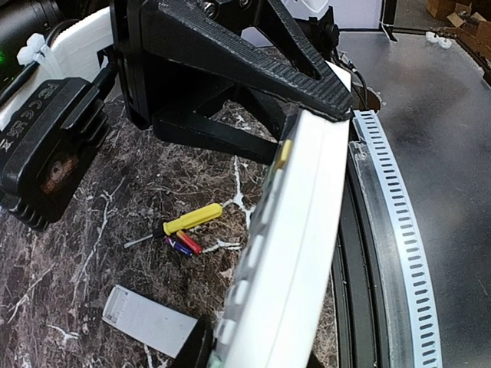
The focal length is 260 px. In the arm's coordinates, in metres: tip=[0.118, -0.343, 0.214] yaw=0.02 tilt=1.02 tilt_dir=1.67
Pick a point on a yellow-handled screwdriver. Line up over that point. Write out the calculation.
Yellow-handled screwdriver: pixel (192, 218)
Going straight down, the gripper lands at: (245, 324)
Error right in the picture: about -0.093 m
Error up in the picture: about 0.149 m
Picture right, in the arm's axes = (cos(yaw), sin(yaw)) = (cos(0.02), sin(0.02)) = (1.000, 0.020)
Picture up, in the arm's axes = (-sin(yaw), cos(yaw)) = (-0.020, 1.000)
Move = error right * picture right + error up * picture up = -0.093 * (1.000, 0.020) + 0.149 * (-0.020, 1.000) = (-0.096, 0.147) m
Goal = tip + move = (0.118, -0.343) + (-0.096, 0.147) = (0.022, -0.196) m
Length of the move = sqrt((-0.096)^2 + 0.147^2) = 0.176 m
Lined up before the move (within 0.02 m)? 0.176 >= 0.02, so no
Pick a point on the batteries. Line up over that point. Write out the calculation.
Batteries: pixel (182, 248)
Going straight down, the gripper lands at: (245, 324)
Error right in the picture: about -0.106 m
Error up in the picture: about 0.110 m
Picture right, in the arm's axes = (cos(yaw), sin(yaw)) = (cos(0.02), sin(0.02)) = (1.000, 0.020)
Picture up, in the arm's axes = (-sin(yaw), cos(yaw)) = (-0.020, 1.000)
Move = error right * picture right + error up * picture up = -0.106 * (1.000, 0.020) + 0.110 * (-0.020, 1.000) = (-0.108, 0.108) m
Goal = tip + move = (0.118, -0.343) + (-0.108, 0.108) = (0.010, -0.235) m
Length of the move = sqrt((-0.108)^2 + 0.108^2) = 0.153 m
Lined up before the move (within 0.02 m)? 0.153 >= 0.02, so no
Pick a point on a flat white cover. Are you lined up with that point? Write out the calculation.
Flat white cover: pixel (149, 321)
Going straight down, the gripper lands at: (245, 324)
Error right in the picture: about -0.139 m
Error up in the picture: about 0.013 m
Picture right, in the arm's axes = (cos(yaw), sin(yaw)) = (cos(0.02), sin(0.02)) = (1.000, 0.020)
Picture up, in the arm's axes = (-sin(yaw), cos(yaw)) = (-0.020, 1.000)
Move = error right * picture right + error up * picture up = -0.139 * (1.000, 0.020) + 0.013 * (-0.020, 1.000) = (-0.139, 0.010) m
Goal = tip + move = (0.118, -0.343) + (-0.139, 0.010) = (-0.021, -0.333) m
Length of the move = sqrt((-0.139)^2 + 0.010^2) = 0.139 m
Lined up (within 0.02 m)? 0.139 >= 0.02, so no
